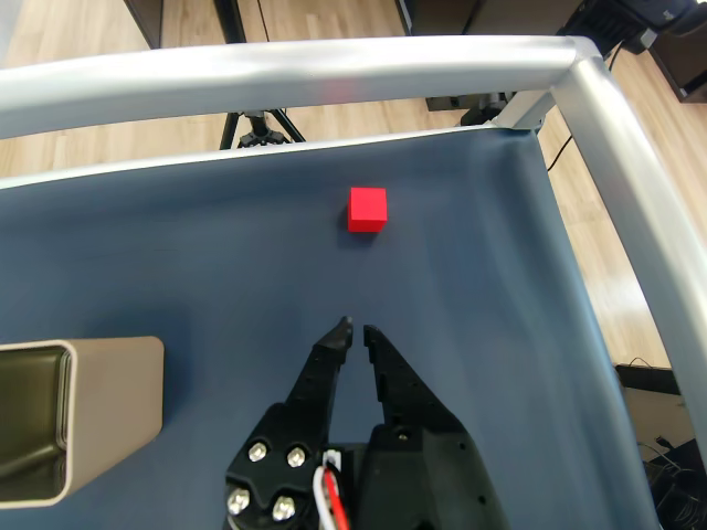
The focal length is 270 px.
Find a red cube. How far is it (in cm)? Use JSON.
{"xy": [367, 203], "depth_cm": 23.9}
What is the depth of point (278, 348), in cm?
22.9
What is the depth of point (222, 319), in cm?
22.9
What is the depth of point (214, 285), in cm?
23.2
